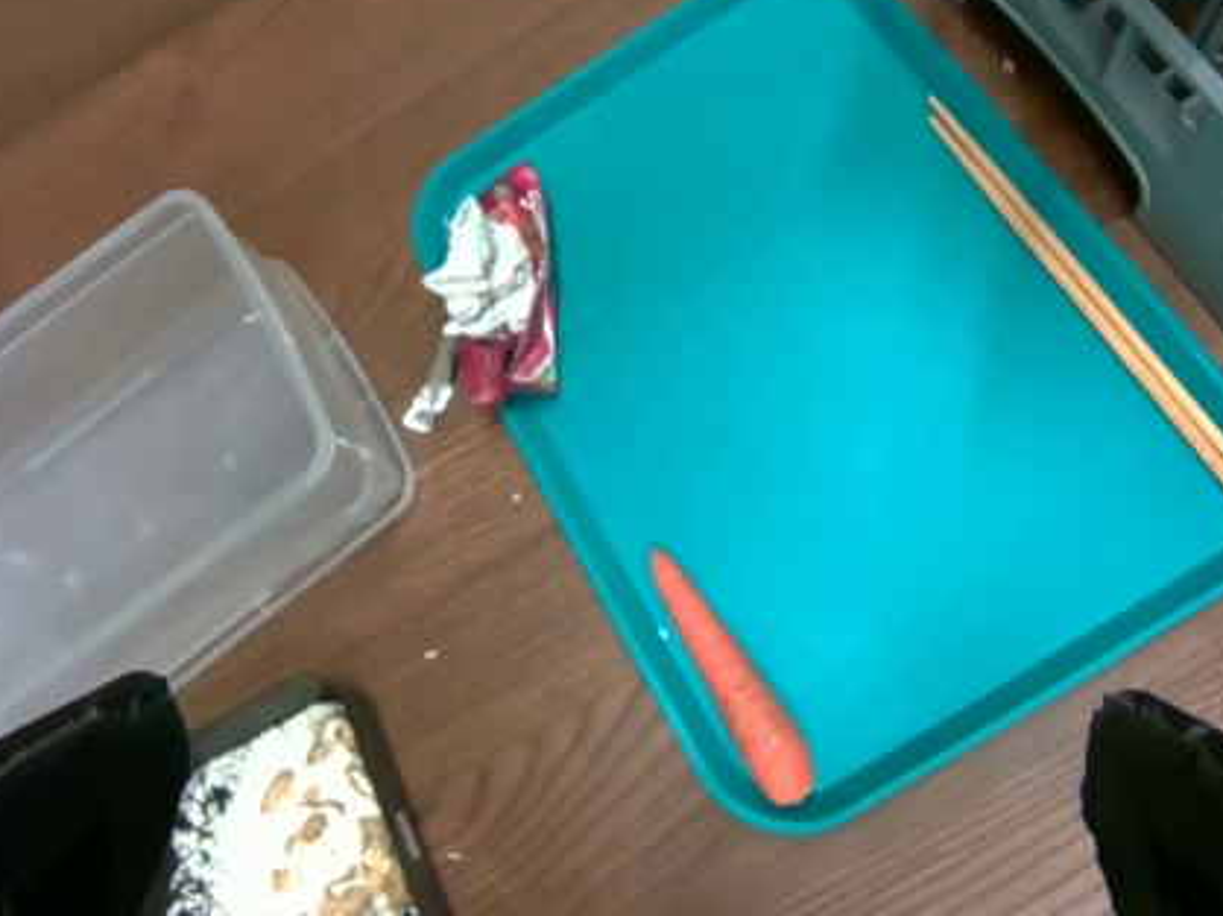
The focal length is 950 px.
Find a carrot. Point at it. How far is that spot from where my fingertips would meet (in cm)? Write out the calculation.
Where the fingertips would meet: at (629, 729), depth: about 9.5 cm
Carrot: at (768, 738), depth: about 42.3 cm
Forward = object depth - fingertip depth = 42.3 - 9.5 = 32.8 cm
Right of the fingertips: about 5.8 cm
Down from the fingertips: about 12.0 cm
Distance = sqrt(forward^2 + right^2 + down^2) = sqrt(32.8^2 + 5.8^2 + 12.0^2) = 35.4 cm
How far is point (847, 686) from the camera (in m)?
0.446
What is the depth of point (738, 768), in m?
0.445
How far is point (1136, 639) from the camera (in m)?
0.409
